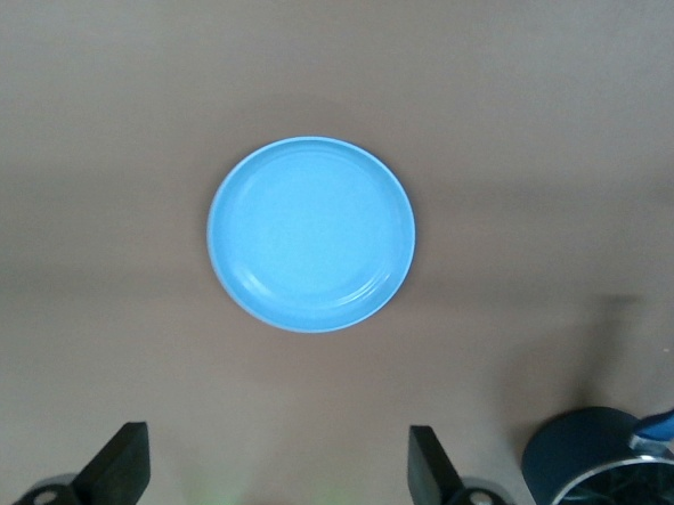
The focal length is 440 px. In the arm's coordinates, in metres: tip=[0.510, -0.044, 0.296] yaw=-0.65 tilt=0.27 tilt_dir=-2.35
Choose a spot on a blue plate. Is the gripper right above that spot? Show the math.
Blue plate: at (313, 228)
Where the gripper would land: (307, 223)
Error right in the picture ≈ 0.005 m
Error up in the picture ≈ -0.005 m
Picture right, in the arm's axes = (cos(yaw), sin(yaw)) = (cos(-0.65), sin(-0.65)) = (0.796, -0.605)
Picture up, in the arm's axes = (-sin(yaw), cos(yaw)) = (0.605, 0.796)
Move = error right · picture right + error up · picture up = 0.005 · (0.796, -0.605) + (-0.005) · (0.605, 0.796) = (0.001, -0.007) m
Goal = tip + move = (0.510, -0.044) + (0.001, -0.007) = (0.511, -0.051) m
Length of the move = √(0.001² + (-0.007)²) = 0.007 m
Lined up (within 0.02 m)? 0.007 < 0.02, so yes
